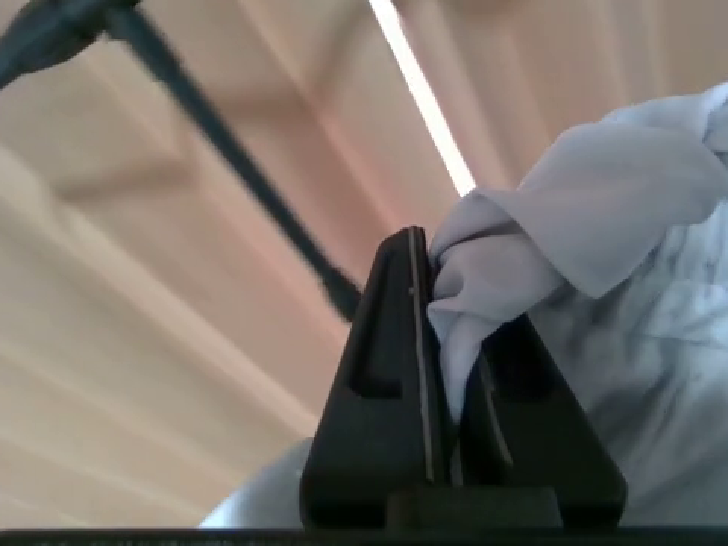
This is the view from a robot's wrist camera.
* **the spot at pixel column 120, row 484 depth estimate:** 97.1 cm
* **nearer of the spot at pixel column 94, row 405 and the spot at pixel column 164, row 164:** the spot at pixel column 164, row 164
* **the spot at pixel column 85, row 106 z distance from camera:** 52.9 cm
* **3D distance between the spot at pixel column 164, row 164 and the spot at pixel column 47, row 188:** 12.7 cm
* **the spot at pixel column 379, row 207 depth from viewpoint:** 66.6 cm
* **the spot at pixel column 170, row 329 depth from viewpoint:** 75.0 cm
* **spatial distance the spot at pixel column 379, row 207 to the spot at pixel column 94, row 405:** 56.8 cm
